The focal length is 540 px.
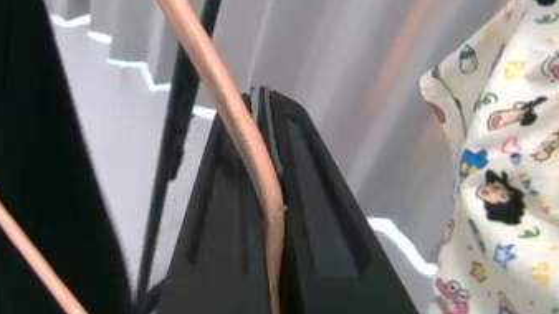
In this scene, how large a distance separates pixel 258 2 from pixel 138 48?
516mm

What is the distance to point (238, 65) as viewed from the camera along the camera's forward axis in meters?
1.485

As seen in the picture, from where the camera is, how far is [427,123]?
126.5 centimetres

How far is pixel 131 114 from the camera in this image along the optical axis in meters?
1.612

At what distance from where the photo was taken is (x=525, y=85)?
59.3 centimetres

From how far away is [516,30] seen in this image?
613 millimetres

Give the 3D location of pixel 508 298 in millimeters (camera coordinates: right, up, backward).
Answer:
(233, -144, -595)

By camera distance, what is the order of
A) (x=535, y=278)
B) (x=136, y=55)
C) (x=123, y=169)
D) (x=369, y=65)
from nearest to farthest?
(x=535, y=278)
(x=369, y=65)
(x=123, y=169)
(x=136, y=55)

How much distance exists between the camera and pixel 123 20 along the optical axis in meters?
1.632

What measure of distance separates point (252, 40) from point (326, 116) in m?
0.280

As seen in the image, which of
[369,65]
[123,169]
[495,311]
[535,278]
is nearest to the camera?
[535,278]

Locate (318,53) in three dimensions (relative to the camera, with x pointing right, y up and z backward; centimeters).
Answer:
(9.2, 25.4, -132.0)

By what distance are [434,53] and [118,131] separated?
0.897 meters

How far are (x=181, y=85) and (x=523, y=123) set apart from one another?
1.380 ft

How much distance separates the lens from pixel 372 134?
1361 millimetres

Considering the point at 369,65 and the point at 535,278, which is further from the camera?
the point at 369,65

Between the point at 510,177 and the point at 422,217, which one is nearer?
the point at 510,177

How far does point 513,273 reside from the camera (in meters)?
0.559

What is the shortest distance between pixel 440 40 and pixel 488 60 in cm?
48.2

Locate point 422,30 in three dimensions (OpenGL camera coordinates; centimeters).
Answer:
(29.6, 26.7, -115.5)

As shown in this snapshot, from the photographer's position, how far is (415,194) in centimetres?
138.8

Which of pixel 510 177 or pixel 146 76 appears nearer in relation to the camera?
pixel 510 177

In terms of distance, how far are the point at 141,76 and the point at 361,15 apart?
82.2cm
